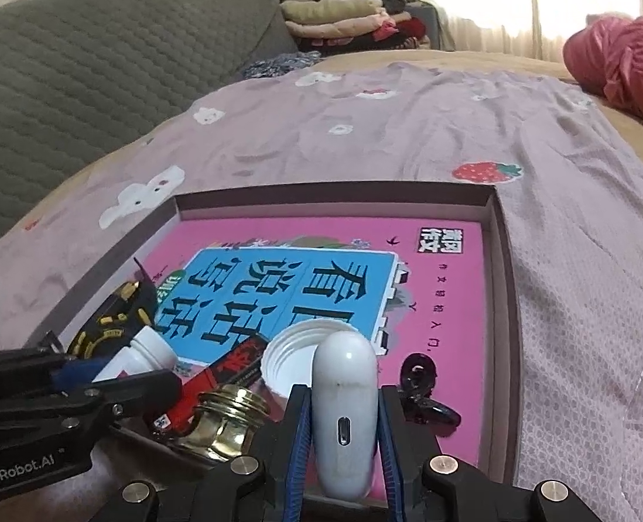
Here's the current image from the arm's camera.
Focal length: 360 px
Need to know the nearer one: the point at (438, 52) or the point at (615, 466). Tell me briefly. Should be the point at (615, 466).
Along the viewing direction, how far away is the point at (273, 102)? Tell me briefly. The camera is 27.9 inches from the point at (273, 102).
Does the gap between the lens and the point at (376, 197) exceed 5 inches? yes
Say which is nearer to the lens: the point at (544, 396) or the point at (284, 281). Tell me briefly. The point at (544, 396), I think.
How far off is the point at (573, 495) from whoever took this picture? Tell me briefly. Close to 2.0 inches.
